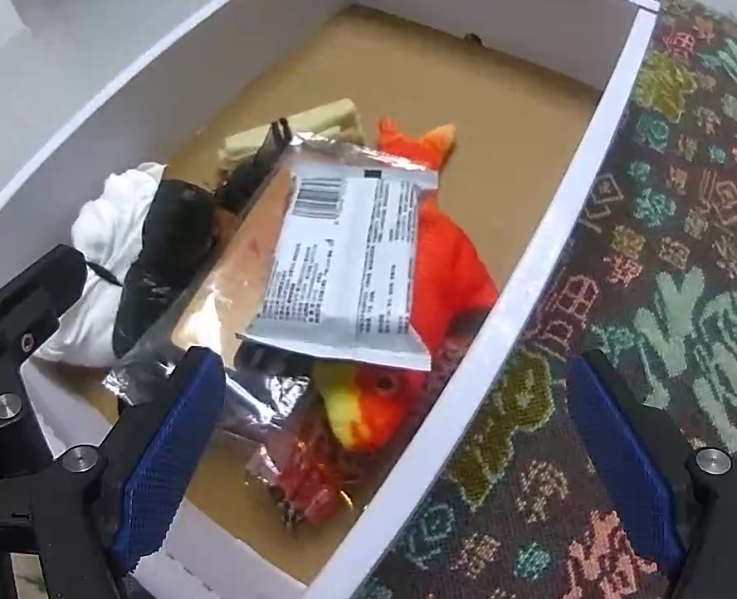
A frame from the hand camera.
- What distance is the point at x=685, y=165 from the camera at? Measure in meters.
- about 0.365 m
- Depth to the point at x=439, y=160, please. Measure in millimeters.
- about 383 mm
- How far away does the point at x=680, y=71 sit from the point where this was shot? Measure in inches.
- about 16.3 in
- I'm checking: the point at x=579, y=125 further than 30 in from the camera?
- no
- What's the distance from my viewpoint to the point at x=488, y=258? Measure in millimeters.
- about 347 mm
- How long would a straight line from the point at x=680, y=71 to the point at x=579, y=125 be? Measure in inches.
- about 6.4 in
